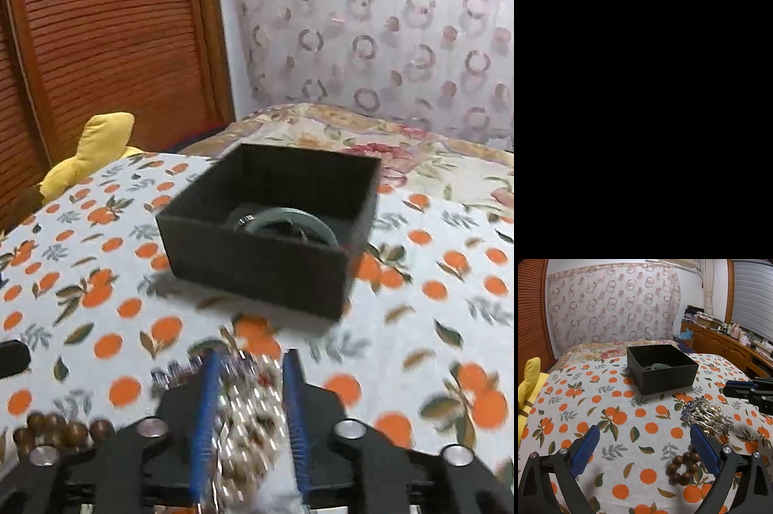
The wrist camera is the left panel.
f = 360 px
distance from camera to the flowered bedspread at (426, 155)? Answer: 105.8 cm
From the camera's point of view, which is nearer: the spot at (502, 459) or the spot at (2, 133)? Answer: the spot at (502, 459)
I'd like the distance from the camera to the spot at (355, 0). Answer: 154.3 cm
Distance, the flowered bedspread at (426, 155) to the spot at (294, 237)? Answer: 99.7 cm
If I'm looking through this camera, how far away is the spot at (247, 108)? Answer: 230.6 cm
